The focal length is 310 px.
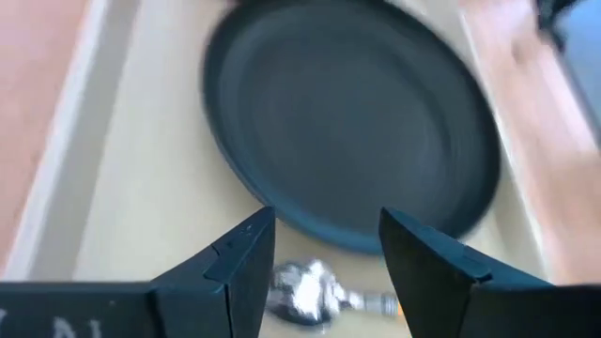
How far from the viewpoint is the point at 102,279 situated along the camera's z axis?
0.164 m

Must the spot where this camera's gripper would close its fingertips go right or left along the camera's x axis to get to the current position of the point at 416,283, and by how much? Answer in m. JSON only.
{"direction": "right", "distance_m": 0.020}

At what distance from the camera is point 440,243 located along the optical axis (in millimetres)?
75

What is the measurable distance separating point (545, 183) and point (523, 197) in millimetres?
89

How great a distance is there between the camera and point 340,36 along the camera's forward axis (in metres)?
0.277

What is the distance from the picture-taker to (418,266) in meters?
0.078

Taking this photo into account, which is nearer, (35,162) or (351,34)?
(35,162)

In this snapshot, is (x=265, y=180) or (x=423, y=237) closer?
(x=423, y=237)

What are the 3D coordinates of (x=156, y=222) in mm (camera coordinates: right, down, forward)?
(-89, 30, 183)

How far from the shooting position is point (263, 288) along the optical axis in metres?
0.082

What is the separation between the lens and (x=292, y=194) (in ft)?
0.684

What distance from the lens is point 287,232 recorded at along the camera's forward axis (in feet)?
0.681

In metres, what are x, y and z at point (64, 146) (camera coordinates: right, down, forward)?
(-0.129, -0.013, 0.162)

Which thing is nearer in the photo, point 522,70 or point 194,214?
point 194,214

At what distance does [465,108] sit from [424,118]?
0.042 meters

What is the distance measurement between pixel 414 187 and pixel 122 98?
0.226 m

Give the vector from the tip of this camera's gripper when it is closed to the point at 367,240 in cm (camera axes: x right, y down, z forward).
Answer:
(3.4, 2.7, 9.5)

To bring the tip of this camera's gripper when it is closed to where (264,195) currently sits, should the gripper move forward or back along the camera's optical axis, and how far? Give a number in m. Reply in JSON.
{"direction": "forward", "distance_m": 0.077}

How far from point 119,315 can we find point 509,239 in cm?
30.0

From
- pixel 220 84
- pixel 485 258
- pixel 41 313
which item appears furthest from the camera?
pixel 220 84

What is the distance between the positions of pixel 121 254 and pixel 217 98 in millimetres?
110

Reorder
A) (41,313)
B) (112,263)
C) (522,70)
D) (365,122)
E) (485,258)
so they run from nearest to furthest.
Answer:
(41,313), (485,258), (112,263), (365,122), (522,70)

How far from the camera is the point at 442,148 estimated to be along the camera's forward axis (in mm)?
266

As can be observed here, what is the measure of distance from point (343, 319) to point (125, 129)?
0.190 m

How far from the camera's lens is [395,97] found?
27.5 centimetres

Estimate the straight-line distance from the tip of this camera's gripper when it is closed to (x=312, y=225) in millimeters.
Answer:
88

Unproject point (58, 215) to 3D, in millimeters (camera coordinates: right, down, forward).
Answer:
(-124, 22, 153)
